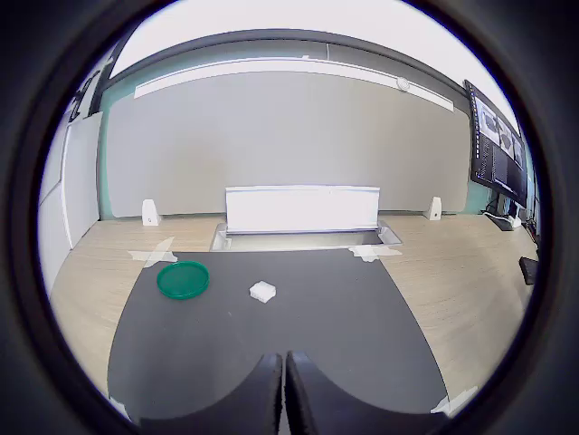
Of point (482, 258) and point (483, 279), is the latter farther from the camera?
no

What's the distance from my viewpoint to point (225, 207) in cm? Tell me briefly.
Roughly 49.7 cm.

How far is the green lid seen at (183, 280) from where the picture was taken in cm? Tell me briefly.
Roughly 33.0 cm.

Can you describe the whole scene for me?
A gripper reaches over a dark mat taped to a light wood-look desk, with a green disc and a small white object lying on it. Behind the mat are a long white panel and a grey partition. A monitor stands at the right, and a dark circular border frames the wide-angle view.

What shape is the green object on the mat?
The green object is round and flat, like a disc.

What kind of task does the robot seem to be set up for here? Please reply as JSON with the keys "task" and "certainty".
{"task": "tabletop manipulation, possibly picking up or moving small objects on the mat", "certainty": "low"}

